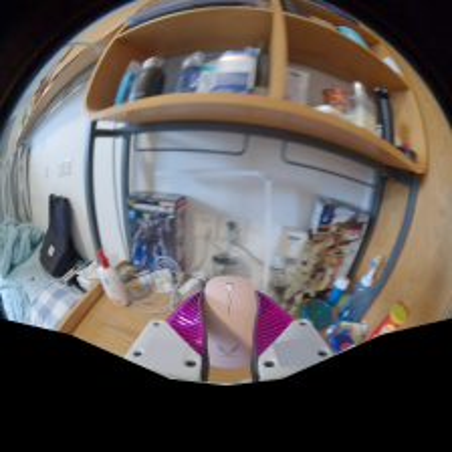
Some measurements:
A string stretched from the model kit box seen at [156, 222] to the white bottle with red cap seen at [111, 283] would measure 24 cm.
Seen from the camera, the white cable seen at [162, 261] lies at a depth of 59 cm.
